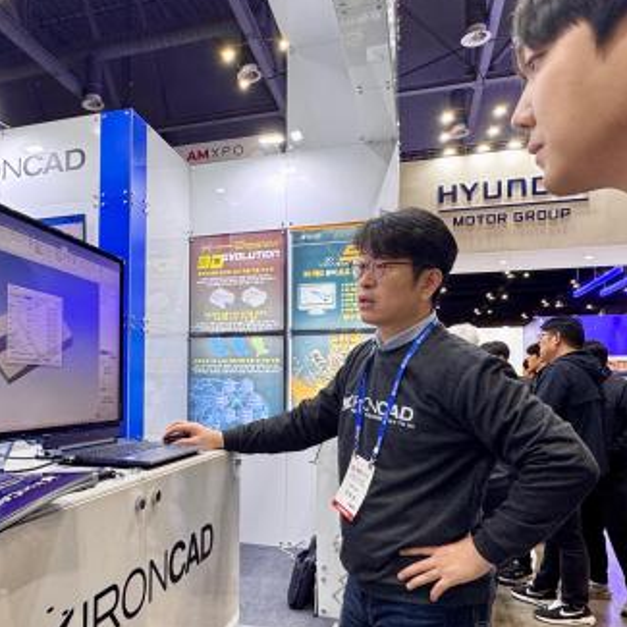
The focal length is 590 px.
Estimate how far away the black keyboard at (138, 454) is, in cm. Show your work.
Edge pixels: (69, 451), (195, 455)
True span ≈ 26.2 cm
Apparent span = √((195 - 69)² + (455 - 451)²) = 126 px
Depth = focal length · true span / apparent span = 590 · 26.2 / 126 = 122.7 cm
